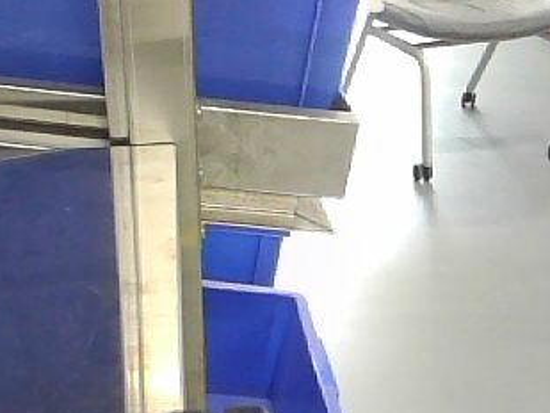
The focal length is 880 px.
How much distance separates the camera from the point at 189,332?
1.457 ft

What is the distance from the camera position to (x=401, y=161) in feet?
8.647

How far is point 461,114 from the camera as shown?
9.885ft

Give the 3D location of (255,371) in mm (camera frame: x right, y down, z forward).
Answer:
(-29, 245, 1296)

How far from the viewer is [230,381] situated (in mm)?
1304

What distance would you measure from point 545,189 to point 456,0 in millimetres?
598

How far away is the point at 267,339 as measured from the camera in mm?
1278

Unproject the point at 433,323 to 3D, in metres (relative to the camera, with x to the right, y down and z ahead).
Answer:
(0.329, 0.245, 1.862)

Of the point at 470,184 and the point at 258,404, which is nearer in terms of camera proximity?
the point at 258,404

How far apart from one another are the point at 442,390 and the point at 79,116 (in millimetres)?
1160

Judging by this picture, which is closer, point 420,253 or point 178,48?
point 178,48

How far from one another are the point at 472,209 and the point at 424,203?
12.2cm

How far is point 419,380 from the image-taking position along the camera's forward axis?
5.506ft

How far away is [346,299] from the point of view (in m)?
1.932

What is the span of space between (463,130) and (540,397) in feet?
4.497

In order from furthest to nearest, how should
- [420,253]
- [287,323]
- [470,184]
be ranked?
1. [470,184]
2. [420,253]
3. [287,323]

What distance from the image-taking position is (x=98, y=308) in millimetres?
441

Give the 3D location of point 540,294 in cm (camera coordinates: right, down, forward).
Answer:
(57.8, 19.5, 197.8)

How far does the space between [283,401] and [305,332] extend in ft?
0.370

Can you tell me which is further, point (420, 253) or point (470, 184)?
point (470, 184)

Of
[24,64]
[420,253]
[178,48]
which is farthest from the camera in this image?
[420,253]

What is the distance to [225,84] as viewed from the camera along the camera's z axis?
742 millimetres

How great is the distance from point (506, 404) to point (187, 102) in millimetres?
1178
